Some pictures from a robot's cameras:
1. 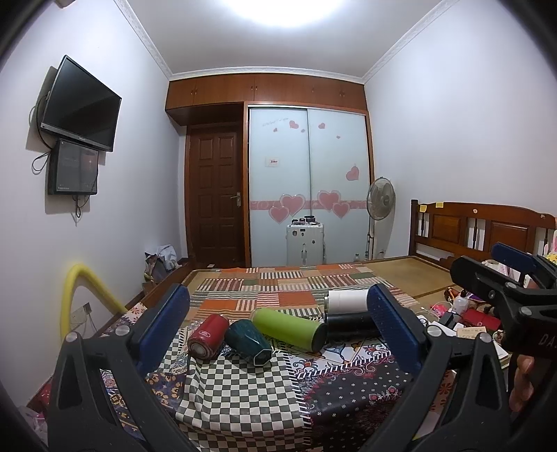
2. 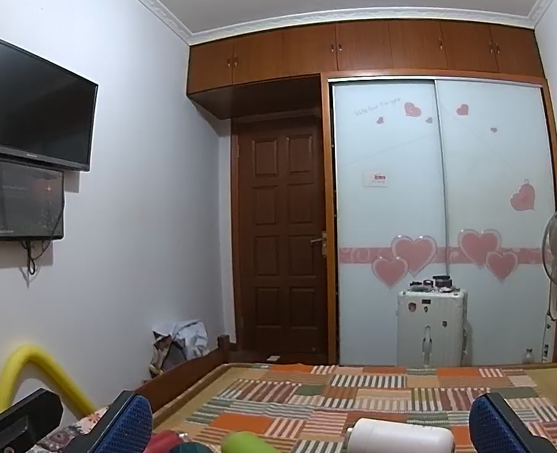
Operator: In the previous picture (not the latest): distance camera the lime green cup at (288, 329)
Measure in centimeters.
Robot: 39.3 centimeters
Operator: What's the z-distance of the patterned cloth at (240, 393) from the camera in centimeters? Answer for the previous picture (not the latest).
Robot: 25.8 centimeters
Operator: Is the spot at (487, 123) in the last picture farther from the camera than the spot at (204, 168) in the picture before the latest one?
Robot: nope
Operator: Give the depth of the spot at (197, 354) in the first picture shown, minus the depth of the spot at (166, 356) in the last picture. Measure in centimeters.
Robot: -166.1 centimeters
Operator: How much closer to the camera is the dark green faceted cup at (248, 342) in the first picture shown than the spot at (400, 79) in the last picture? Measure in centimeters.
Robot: 193.0 centimeters
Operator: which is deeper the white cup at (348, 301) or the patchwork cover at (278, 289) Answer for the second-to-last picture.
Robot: the patchwork cover
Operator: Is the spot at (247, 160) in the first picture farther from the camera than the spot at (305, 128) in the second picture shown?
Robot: nope
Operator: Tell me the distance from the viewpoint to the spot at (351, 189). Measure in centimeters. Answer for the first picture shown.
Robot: 239.2 centimeters
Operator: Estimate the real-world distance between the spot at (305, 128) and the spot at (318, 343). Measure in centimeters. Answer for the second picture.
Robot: 173.9 centimeters
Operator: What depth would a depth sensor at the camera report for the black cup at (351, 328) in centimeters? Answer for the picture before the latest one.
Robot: 38.5 centimeters
